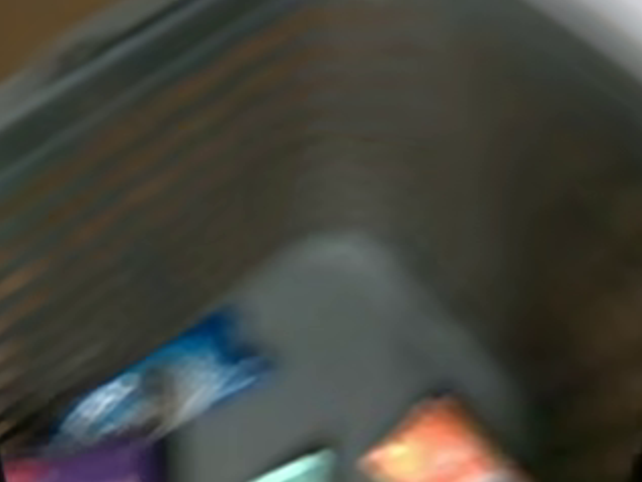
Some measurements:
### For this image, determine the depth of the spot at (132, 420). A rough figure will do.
It's about 40 centimeters away.

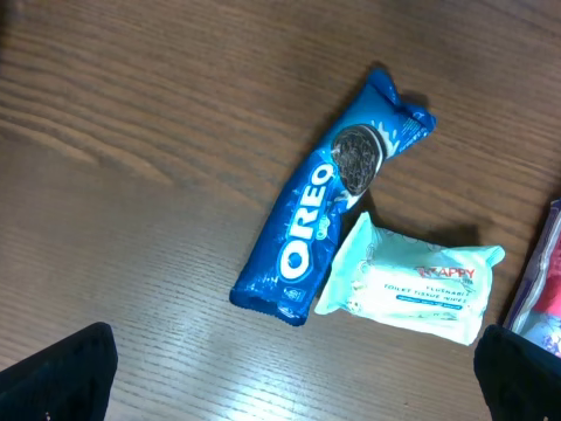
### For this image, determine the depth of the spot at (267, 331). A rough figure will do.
It's about 30 centimeters away.

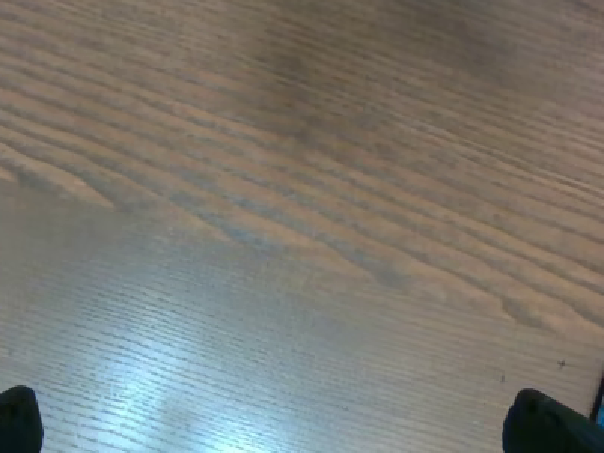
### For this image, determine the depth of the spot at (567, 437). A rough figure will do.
It's about 8 centimeters away.

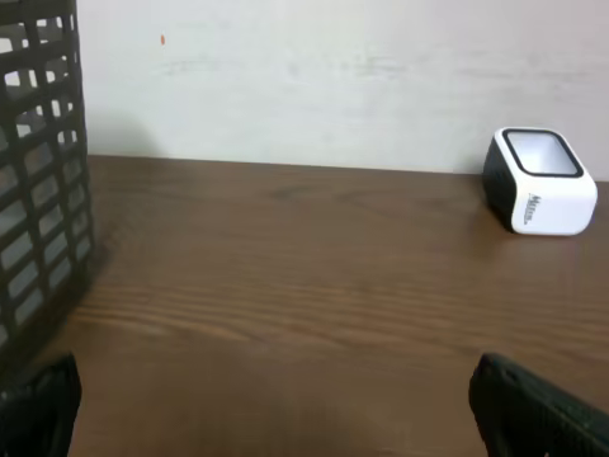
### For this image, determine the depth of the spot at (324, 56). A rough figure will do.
It's about 53 centimeters away.

